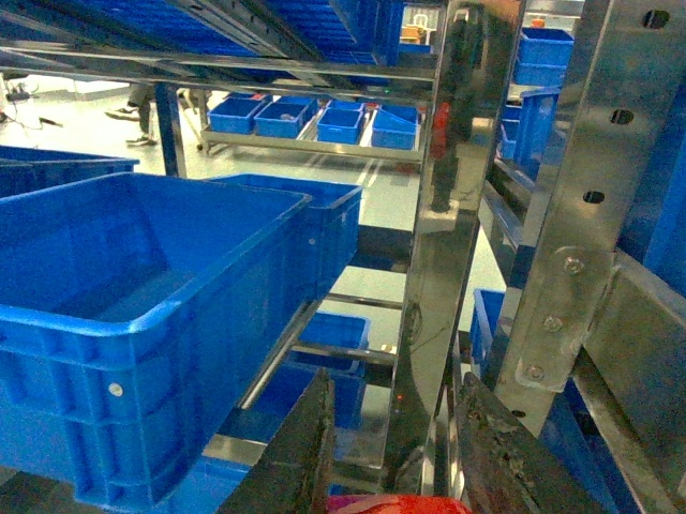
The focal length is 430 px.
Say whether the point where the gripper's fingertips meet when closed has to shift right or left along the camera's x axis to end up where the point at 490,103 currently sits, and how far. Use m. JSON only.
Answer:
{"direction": "right", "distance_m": 0.068}

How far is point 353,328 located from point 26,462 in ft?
3.009

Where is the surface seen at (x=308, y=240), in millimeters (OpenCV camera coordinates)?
(-61, -49, 663)

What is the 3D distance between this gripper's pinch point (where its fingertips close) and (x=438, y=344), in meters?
0.227

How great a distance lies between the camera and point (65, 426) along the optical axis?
11.71 inches

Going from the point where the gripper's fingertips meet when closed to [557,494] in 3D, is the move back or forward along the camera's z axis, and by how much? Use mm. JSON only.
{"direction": "back", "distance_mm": 36}

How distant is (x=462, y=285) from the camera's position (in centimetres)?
29.0

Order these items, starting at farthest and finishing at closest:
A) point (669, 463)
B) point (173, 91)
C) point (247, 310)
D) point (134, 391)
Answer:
point (173, 91) > point (247, 310) > point (134, 391) > point (669, 463)

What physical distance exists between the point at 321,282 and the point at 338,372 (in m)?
0.315

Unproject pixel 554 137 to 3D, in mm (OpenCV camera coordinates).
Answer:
(138, -90, 284)

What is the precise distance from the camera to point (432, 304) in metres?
0.301

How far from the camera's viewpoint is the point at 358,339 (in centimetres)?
120.0

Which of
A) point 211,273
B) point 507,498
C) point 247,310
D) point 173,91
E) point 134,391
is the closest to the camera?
point 507,498

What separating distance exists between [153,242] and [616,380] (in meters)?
0.681

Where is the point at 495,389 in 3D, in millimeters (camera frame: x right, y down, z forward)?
(127, 101, 368)

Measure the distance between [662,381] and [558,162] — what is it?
141mm

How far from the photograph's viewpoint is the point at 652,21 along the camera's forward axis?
0.741 ft

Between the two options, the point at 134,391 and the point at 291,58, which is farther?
the point at 291,58

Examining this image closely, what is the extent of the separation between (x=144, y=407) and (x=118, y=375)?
3.3 centimetres

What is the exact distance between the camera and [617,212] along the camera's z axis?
275mm

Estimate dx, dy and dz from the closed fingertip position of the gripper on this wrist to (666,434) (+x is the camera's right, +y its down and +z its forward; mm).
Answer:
(159, 62, 124)

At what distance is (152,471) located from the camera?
1.046ft

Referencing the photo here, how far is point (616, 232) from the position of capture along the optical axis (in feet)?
0.926

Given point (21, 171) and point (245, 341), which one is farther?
point (21, 171)

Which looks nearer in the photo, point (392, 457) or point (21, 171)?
point (392, 457)

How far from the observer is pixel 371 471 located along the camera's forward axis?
1.369 ft

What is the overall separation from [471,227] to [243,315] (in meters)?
0.260
